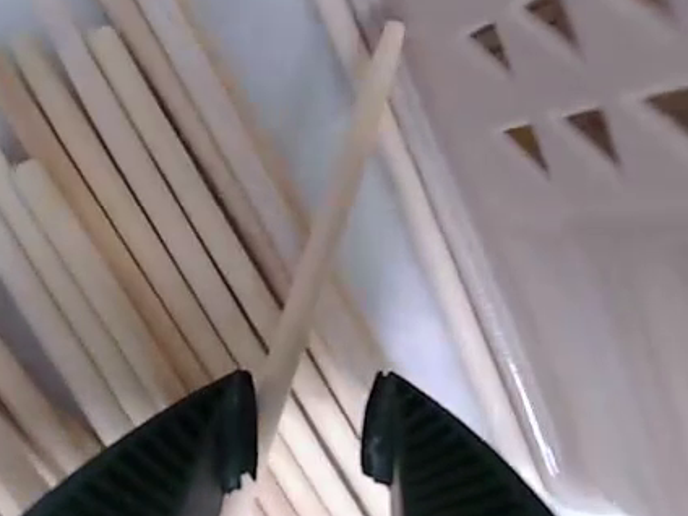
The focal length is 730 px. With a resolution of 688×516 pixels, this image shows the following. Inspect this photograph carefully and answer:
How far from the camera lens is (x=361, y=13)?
0.142 meters

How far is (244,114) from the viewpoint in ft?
0.445

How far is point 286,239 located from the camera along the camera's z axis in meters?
0.137

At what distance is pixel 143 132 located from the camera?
12.9cm

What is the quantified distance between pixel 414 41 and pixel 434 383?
0.065 m

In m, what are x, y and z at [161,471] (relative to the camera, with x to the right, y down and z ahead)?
(-0.026, 0.030, 0.101)

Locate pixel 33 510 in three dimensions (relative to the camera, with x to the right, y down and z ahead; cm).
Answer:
(-4.0, 3.2, 9.0)

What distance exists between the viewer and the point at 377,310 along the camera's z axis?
0.142 metres

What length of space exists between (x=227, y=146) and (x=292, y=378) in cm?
4.4

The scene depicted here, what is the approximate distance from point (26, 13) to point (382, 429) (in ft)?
0.312

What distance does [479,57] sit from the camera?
0.394 ft

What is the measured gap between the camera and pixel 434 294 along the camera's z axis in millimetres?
145

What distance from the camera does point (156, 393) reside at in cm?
13.0

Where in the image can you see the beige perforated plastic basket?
[599, 205]

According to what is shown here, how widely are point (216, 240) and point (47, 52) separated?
0.144ft
